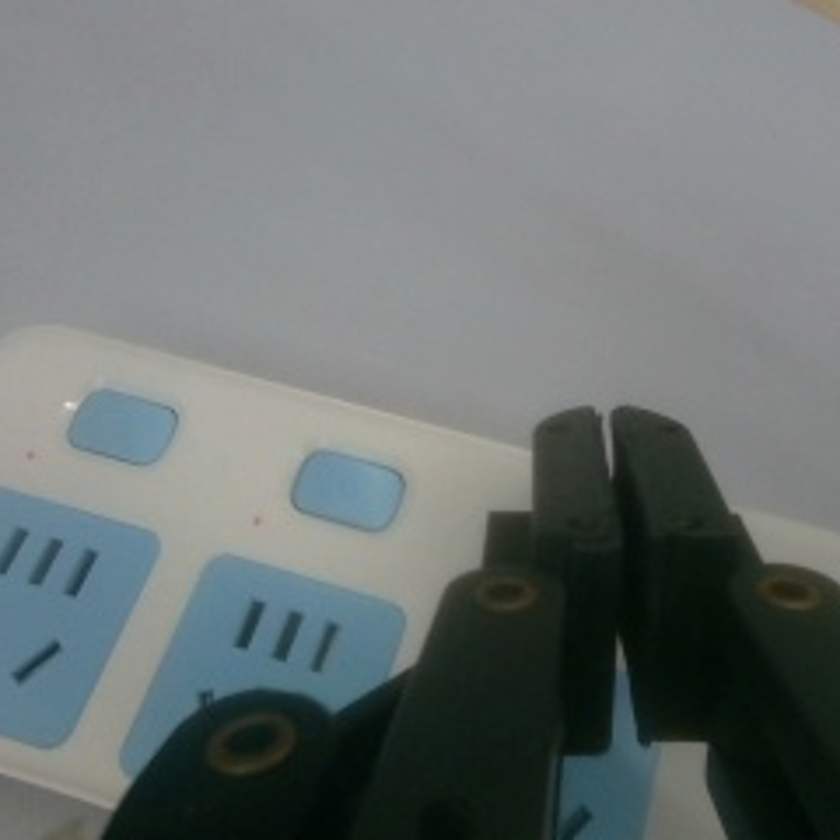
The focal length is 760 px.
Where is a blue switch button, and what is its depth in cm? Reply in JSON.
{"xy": [124, 428], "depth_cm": 13.2}
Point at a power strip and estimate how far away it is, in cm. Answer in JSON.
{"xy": [169, 533], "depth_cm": 12.4}
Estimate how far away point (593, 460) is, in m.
0.092
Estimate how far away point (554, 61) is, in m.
0.208
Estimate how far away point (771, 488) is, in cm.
16.2
